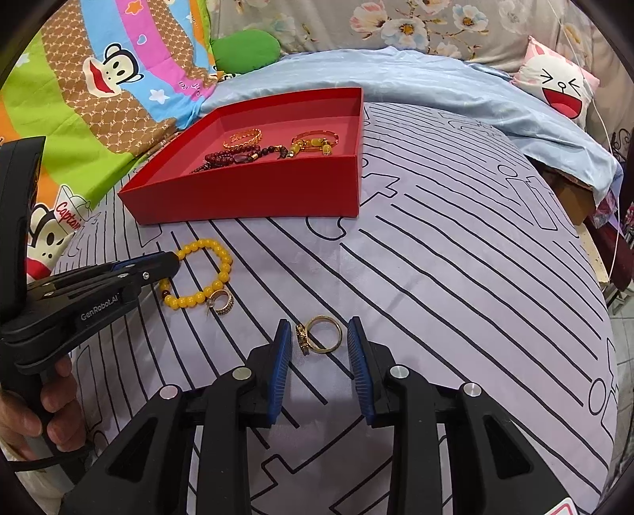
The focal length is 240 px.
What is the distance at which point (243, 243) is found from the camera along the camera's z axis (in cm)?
17.8

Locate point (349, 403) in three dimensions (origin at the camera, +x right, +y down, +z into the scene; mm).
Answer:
(15, 65, 103)

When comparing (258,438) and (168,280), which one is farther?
(168,280)

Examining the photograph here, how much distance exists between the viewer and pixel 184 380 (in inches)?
4.64

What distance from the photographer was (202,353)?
12.8 centimetres

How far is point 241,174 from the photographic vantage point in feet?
0.506

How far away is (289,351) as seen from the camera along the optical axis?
0.114m

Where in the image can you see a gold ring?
(222, 301)

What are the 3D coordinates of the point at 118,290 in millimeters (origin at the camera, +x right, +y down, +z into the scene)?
(-103, 12, 95)

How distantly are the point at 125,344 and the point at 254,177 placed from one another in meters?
0.157

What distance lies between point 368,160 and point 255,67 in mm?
1033

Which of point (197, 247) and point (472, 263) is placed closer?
point (472, 263)

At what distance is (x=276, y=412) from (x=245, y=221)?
0.156m

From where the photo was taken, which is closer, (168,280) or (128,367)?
(128,367)

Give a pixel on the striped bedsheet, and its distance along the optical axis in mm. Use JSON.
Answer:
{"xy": [456, 276], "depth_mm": 134}

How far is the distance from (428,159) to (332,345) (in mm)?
209

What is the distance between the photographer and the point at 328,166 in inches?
5.58

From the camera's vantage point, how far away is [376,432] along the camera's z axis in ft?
0.303

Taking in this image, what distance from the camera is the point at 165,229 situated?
21.0cm
